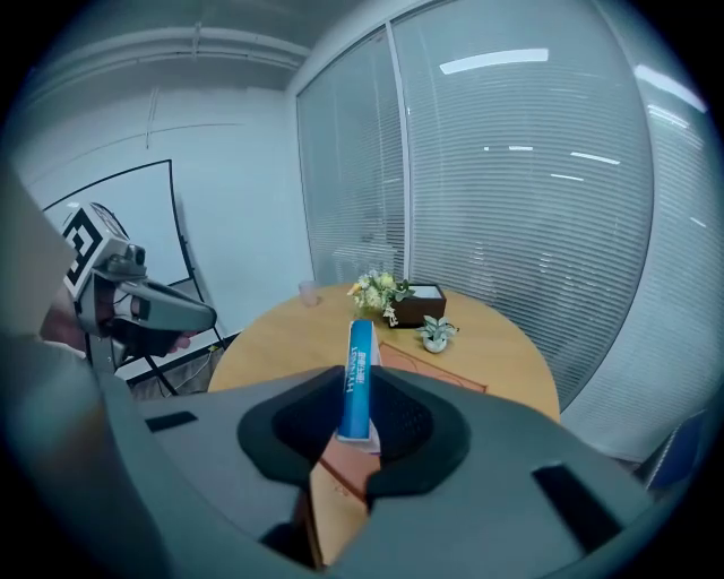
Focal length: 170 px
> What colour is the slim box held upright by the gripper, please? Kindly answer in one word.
Blue
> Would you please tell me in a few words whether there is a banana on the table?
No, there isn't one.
> Estimate how far from the lens point (398, 270) is.
103.2 cm.
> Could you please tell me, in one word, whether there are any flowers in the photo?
Yes
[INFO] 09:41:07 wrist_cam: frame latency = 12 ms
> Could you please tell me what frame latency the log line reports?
The log line reports a frame latency of 12 ms.
